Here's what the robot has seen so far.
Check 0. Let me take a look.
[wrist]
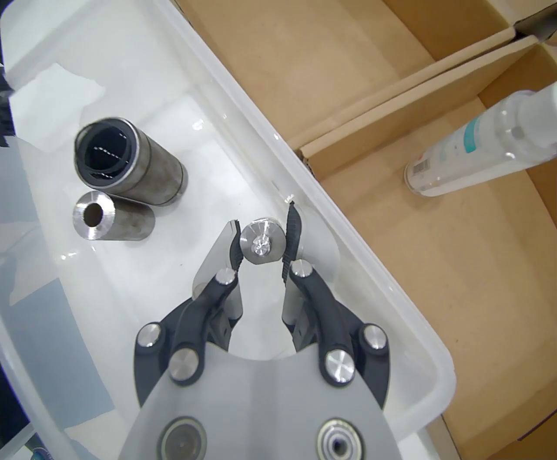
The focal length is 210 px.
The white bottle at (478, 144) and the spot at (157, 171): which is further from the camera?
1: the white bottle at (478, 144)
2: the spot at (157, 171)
2
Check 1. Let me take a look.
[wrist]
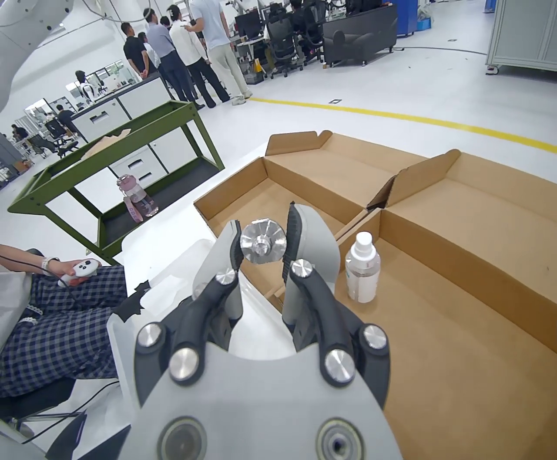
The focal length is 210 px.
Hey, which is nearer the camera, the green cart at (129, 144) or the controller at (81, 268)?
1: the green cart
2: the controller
2
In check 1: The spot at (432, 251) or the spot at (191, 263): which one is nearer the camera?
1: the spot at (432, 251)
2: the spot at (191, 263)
1
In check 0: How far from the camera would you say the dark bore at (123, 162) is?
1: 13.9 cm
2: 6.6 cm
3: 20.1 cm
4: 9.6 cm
1
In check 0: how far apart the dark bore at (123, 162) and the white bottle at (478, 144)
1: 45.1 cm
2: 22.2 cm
2
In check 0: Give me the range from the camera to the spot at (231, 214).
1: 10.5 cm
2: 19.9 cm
2
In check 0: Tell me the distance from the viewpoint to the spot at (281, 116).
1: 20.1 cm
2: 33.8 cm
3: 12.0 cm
1
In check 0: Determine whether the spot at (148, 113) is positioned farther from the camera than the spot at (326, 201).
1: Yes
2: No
1
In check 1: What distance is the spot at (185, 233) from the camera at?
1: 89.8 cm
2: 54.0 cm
2
